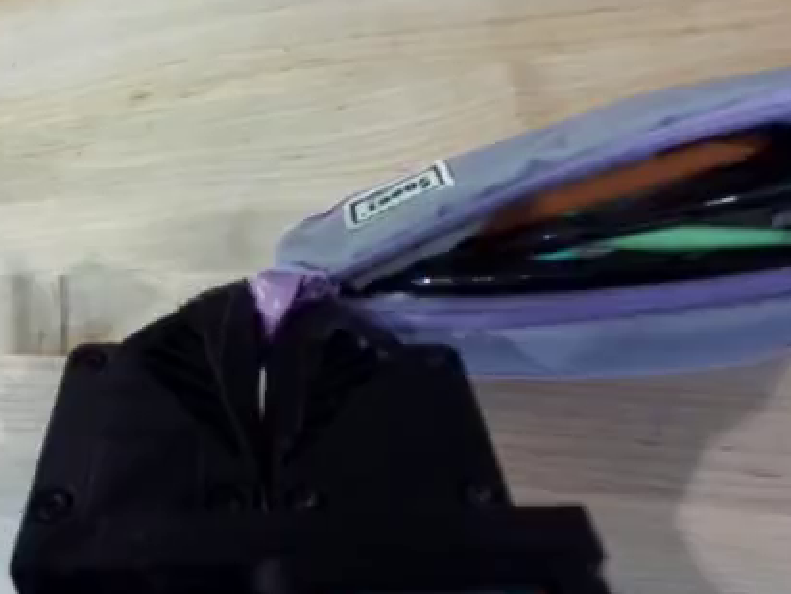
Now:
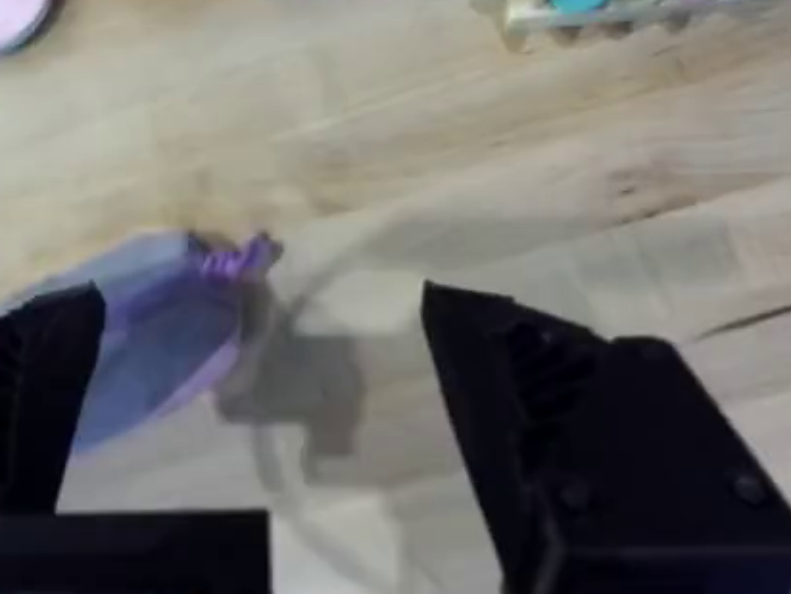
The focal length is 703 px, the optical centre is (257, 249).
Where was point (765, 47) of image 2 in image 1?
out of view
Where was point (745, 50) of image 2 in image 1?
out of view
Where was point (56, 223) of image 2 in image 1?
[635, 56]
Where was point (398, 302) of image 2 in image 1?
out of view
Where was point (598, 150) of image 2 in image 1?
out of view
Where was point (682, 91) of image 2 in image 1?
out of view
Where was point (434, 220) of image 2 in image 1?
out of view
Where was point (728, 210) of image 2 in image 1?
out of view
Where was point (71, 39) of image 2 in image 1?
out of view
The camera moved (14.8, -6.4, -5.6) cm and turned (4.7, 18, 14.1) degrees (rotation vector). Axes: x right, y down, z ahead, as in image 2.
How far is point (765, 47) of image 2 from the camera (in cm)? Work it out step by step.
Match in image 1: out of view, so can't triangulate
Estimated depth ≈ 33.7 cm
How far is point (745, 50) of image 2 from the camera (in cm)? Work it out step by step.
Match in image 1: out of view, so can't triangulate
Estimated depth ≈ 33.8 cm
